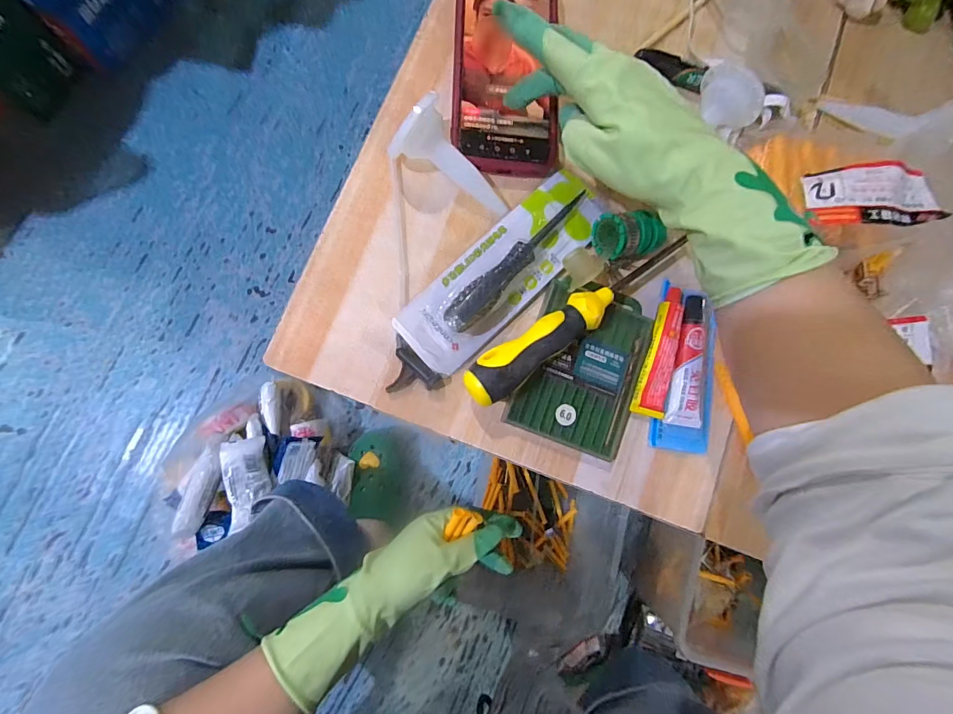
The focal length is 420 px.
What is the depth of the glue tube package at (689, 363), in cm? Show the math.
Endpoints: (694, 292), (677, 452)
True span ≈ 12.2 cm
Span in the image = √((694 - 677)² + (452 - 292)²) = 161 px
Distance from the camera = focal length · true span / span in the image = 420 · 12.2 / 161 = 31.8 cm
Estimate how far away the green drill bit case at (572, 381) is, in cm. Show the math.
Endpoints: (620, 294), (563, 445)
True span ≈ 11.9 cm
Span in the image = √((620 - 563)² + (445 - 294)²) = 161 px
Distance from the camera = focal length · true span / span in the image = 420 · 11.9 / 161 = 31.0 cm
